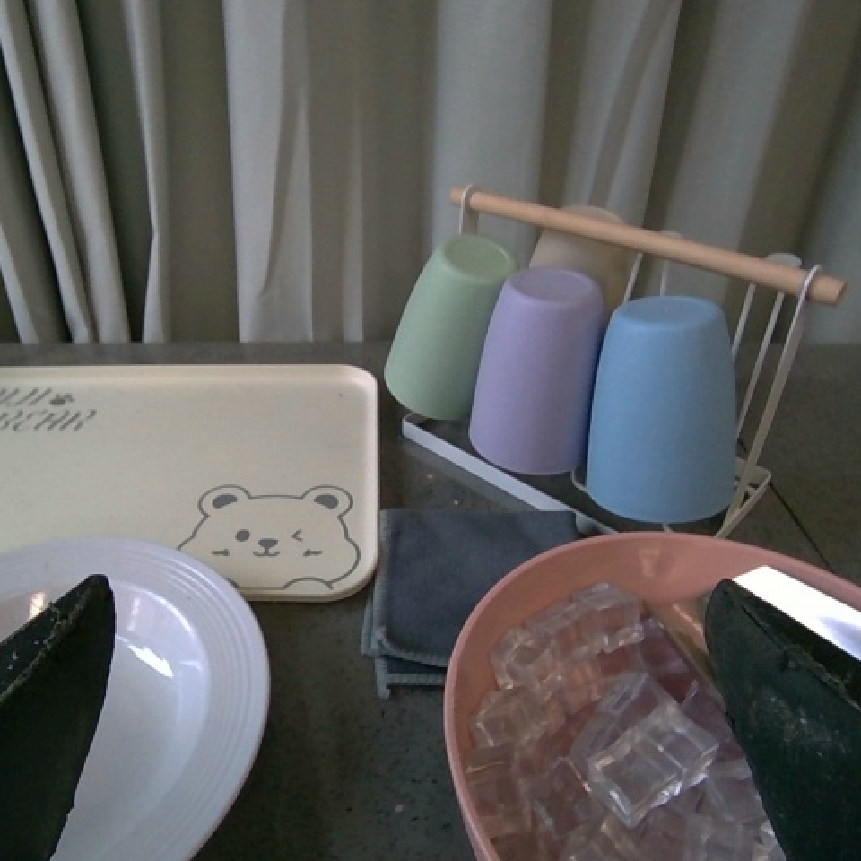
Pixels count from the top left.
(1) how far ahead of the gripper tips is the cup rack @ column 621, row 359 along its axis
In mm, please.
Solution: 257
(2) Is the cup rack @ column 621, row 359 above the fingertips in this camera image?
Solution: yes
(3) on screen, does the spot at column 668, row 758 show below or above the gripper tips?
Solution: below
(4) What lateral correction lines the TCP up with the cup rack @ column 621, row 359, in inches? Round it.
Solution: right by 5
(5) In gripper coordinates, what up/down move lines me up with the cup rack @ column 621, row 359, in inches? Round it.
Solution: down by 3
